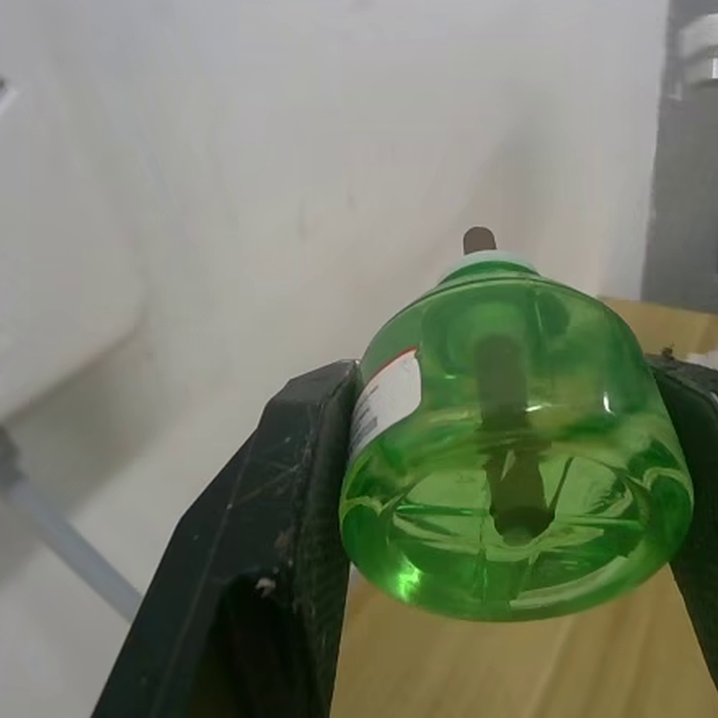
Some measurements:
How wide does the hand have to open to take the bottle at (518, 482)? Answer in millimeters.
46
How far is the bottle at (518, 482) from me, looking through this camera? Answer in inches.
2.8
